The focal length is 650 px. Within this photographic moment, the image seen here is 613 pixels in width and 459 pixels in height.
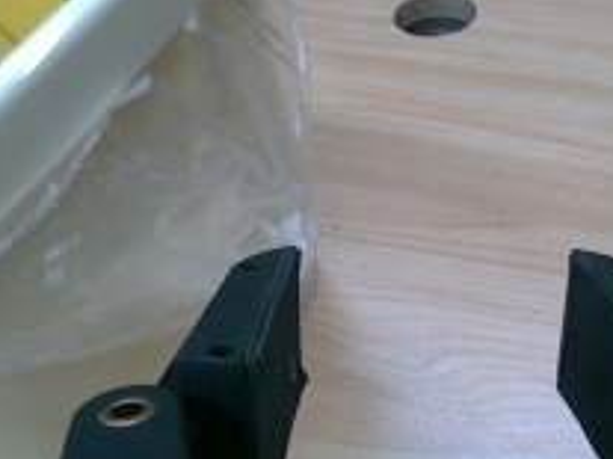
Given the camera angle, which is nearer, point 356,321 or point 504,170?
point 356,321

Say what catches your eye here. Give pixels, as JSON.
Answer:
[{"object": "clear plastic liner", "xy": [119, 196]}]

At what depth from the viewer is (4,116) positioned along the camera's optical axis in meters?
0.112

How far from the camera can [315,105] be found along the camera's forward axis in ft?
1.144

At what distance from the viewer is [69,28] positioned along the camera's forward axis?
0.394 ft

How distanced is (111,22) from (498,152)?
0.703 ft

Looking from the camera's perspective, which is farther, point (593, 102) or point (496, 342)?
point (593, 102)

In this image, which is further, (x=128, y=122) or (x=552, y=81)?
(x=552, y=81)

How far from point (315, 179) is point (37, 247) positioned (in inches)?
7.82

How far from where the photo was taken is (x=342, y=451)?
0.219 meters

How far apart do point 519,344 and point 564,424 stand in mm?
34

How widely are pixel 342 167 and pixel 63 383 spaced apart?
190 mm

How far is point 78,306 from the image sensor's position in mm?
139

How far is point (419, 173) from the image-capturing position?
300mm

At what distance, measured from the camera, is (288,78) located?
0.605 ft

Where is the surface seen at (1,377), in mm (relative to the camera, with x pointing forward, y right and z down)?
(134, -60, 30)

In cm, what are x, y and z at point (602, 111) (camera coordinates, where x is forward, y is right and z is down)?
(30.4, 14.6, -5.8)

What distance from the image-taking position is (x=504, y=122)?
12.29 inches
